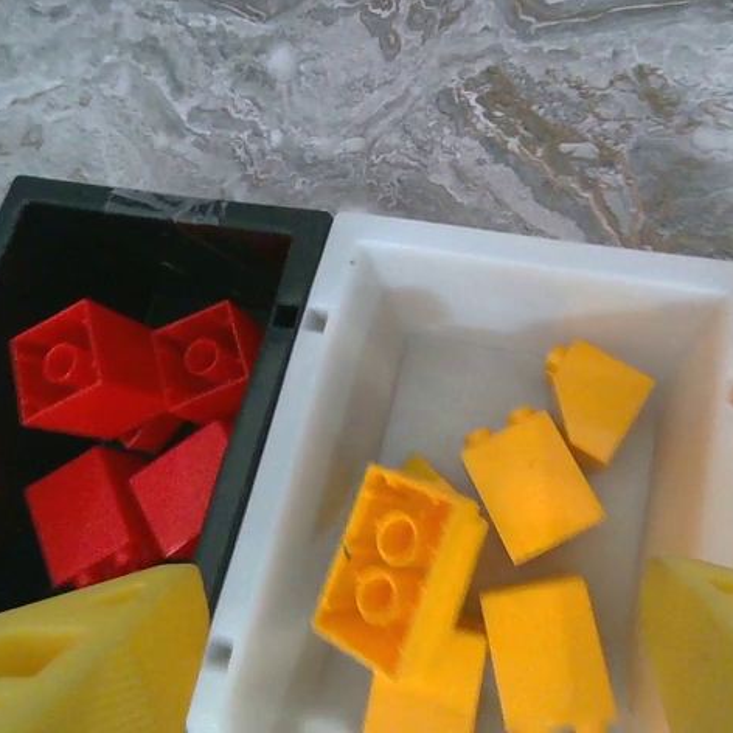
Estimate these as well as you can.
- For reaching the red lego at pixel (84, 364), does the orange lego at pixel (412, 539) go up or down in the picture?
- up
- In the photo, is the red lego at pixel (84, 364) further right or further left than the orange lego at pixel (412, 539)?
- left
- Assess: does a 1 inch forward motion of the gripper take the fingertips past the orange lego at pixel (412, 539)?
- no
